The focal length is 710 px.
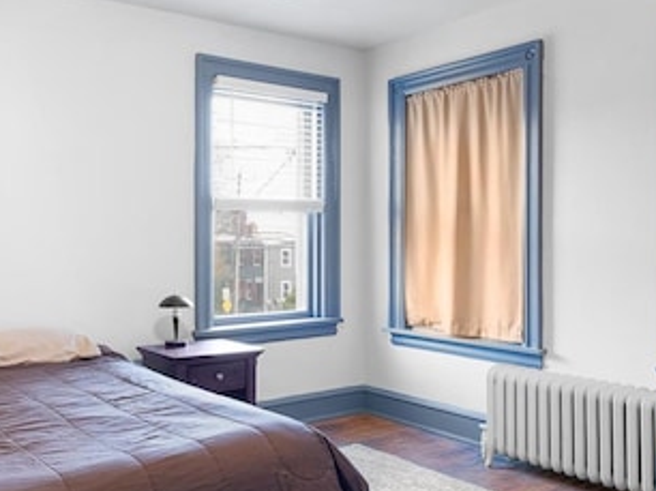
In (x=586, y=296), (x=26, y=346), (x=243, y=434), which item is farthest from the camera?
(x=586, y=296)

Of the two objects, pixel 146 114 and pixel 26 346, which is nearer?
pixel 26 346

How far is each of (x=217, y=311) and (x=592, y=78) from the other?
261cm

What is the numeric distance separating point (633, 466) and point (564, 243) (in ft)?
3.92

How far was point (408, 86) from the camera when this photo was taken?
494cm

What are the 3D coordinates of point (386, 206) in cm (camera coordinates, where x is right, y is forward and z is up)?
(41, 514, 28)

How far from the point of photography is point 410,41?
16.2ft

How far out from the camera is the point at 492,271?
14.5 feet

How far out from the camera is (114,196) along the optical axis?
4.07 m

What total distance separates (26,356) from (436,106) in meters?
2.98

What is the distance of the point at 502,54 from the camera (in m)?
4.32

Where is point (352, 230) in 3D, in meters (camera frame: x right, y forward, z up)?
(0.17, 5.24, 0.11)

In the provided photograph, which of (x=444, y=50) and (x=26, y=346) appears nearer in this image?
(x=26, y=346)

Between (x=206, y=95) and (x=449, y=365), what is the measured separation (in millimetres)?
2330

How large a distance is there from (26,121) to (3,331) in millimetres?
1141

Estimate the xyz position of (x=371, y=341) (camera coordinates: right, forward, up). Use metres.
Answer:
(0.31, 5.27, -0.70)

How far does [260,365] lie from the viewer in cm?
469

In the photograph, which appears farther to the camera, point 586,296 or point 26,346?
point 586,296

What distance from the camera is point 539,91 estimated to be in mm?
4133

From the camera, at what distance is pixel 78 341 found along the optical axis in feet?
11.5

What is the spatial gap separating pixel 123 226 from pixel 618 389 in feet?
9.21

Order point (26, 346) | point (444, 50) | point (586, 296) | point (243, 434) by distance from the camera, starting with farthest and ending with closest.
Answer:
point (444, 50), point (586, 296), point (26, 346), point (243, 434)

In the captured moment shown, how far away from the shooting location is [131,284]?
4142mm
